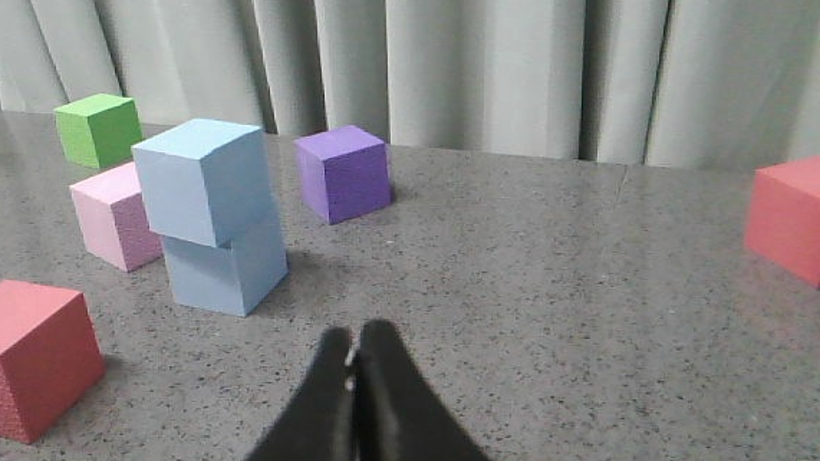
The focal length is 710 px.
In standard pixel coordinates, does the light purple cube at (342, 164) have a smaller x-coordinate than the blue block at (203, 171)?
No
Would the claim 'the blue block at (203, 171) sits to the left of the light purple cube at (342, 164) from the camera's view' be a mistake?
No
